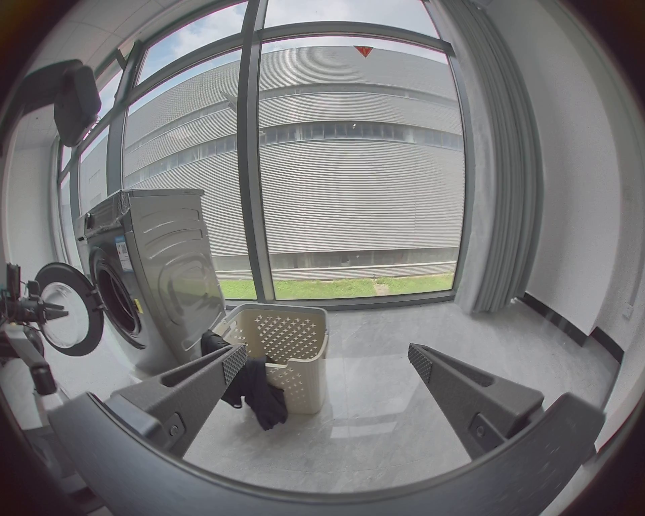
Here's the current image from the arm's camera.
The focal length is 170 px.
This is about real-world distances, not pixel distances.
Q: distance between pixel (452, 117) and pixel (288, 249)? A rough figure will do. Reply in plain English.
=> Roughly 59 inches in a straight line.
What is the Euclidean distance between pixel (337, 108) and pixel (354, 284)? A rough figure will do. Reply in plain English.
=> Best guess: 46 inches.
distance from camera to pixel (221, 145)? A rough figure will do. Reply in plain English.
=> Around 35 inches.
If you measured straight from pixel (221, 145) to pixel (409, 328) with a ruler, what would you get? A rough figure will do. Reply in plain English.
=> ~64 inches
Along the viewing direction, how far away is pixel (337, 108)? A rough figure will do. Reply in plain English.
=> Approximately 34 inches.
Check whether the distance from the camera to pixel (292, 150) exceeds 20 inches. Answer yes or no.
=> yes
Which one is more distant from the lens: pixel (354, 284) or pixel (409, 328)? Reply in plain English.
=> Pixel (354, 284) is further away.
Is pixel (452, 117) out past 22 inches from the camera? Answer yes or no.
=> yes
